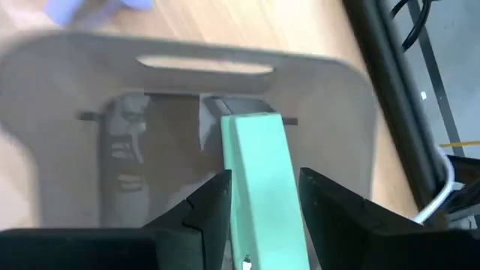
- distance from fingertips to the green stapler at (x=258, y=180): 0.7cm
